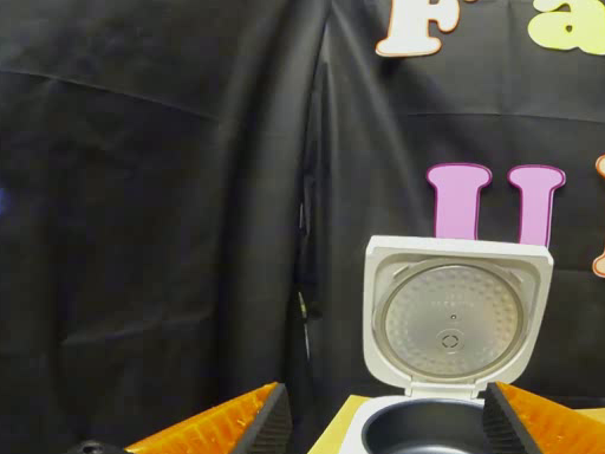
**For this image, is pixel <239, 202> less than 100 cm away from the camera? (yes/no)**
Yes.

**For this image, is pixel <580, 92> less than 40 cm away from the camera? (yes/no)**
No.

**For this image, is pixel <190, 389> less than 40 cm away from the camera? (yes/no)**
No.

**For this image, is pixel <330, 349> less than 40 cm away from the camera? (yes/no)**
No.

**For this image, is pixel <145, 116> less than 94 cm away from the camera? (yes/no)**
Yes.

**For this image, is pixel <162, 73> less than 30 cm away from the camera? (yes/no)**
No.

